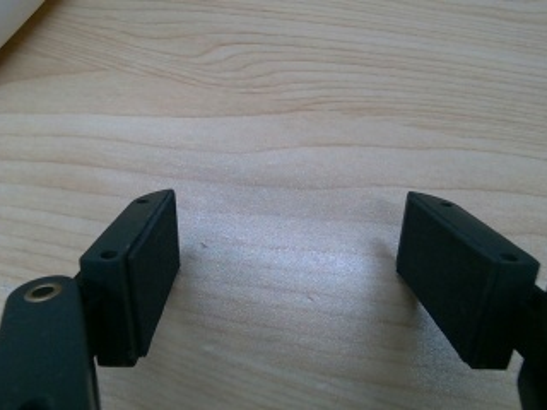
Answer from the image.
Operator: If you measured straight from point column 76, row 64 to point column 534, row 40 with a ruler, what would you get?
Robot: 18.9 cm
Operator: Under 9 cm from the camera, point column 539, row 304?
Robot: yes
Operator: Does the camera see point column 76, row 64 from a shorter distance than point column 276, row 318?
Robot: no
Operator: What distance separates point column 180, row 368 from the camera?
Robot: 9.2 cm
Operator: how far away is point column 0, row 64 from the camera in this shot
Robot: 14.0 cm
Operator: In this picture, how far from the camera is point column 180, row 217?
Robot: 11.3 cm
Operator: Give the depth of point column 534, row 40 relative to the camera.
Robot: 16.0 cm
